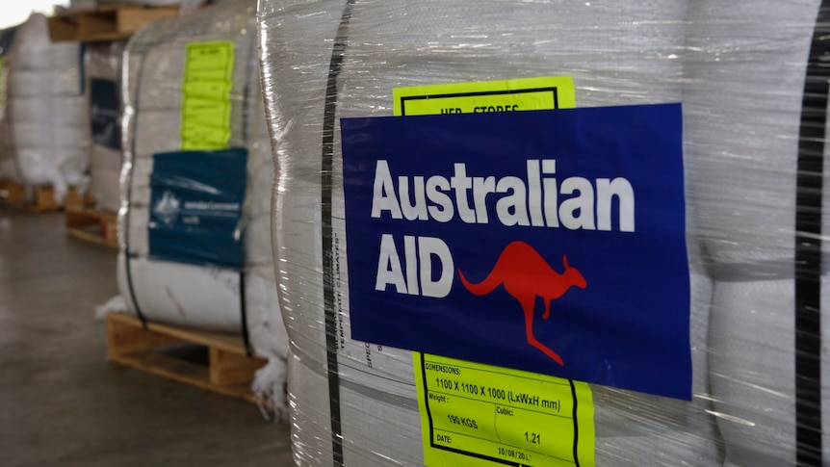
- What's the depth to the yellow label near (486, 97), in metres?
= 1.507
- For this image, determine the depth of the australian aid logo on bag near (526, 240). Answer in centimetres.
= 148.2
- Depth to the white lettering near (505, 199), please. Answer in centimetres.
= 148.8
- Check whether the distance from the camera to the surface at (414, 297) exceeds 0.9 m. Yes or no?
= yes
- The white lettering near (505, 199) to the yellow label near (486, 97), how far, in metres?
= 0.121
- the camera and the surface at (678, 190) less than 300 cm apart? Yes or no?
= yes
